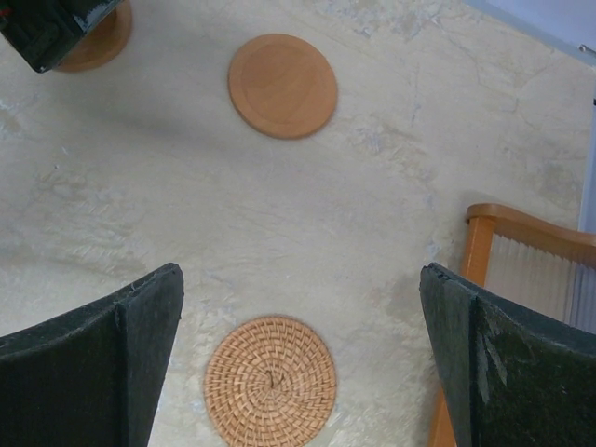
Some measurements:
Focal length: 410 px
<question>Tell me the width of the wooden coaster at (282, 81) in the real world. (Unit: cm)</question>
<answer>Something like 8.9 cm.</answer>
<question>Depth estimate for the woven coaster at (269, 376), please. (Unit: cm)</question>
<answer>Roughly 29.6 cm.</answer>
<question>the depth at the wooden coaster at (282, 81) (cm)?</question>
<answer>The wooden coaster at (282, 81) sits about 33.0 cm away.</answer>
